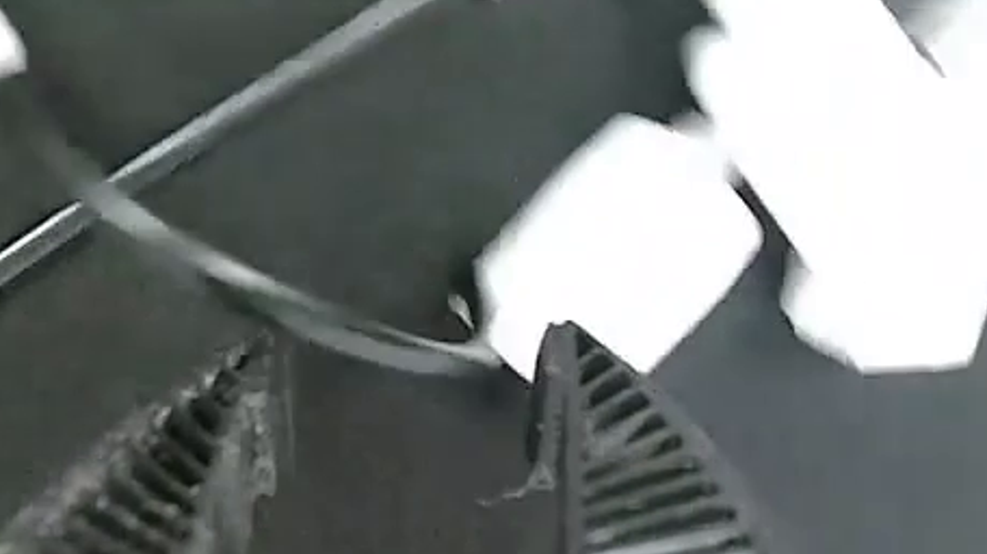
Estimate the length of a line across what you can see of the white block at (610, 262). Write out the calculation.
Physical size ≈ 5.5 cm
Endpoints: (508, 365), (722, 151)
Size in pixels = √((722 - 508)² + (365 - 151)²) = 303 px
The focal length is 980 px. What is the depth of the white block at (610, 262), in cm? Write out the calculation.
Distance from the camera = focal length · physical size / size in pixels = 980 · 5.5 / 303 = 17.8 cm
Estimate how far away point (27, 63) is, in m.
0.152
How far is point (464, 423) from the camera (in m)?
0.198
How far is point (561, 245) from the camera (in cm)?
17.6
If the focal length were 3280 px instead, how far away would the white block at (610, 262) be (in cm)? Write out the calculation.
Distance from the camera = focal length · physical size / size in pixels = 3280 · 5.5 / 303 = 59.5 cm
